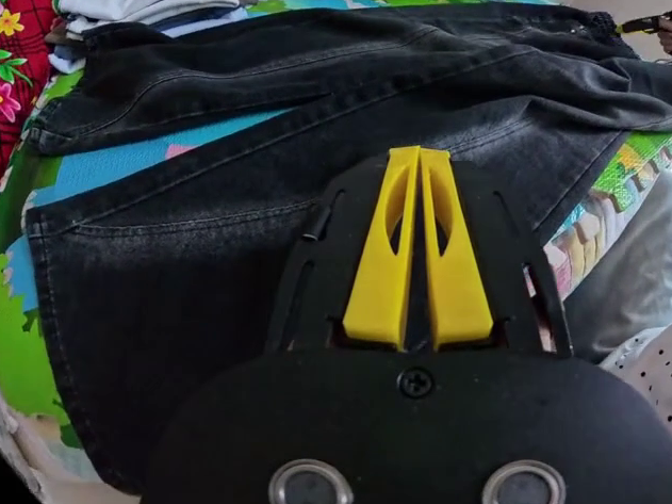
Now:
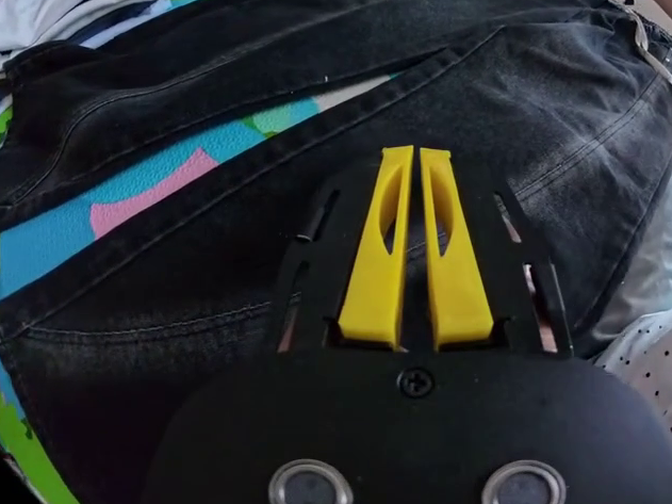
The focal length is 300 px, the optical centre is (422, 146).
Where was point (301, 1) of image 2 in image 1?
[357, 26]
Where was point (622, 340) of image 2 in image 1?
[620, 348]
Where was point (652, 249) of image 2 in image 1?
[653, 268]
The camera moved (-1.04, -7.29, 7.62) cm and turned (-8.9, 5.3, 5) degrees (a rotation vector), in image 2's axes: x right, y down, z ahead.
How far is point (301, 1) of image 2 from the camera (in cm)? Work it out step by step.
Match in image 1: (357, 26)
Lens distortion: too large to triangulate
Estimated depth ≈ 40.3 cm
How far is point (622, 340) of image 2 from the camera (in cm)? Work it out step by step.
Match in image 1: (620, 348)
Lens distortion: too large to triangulate
Estimated depth ≈ 36.1 cm
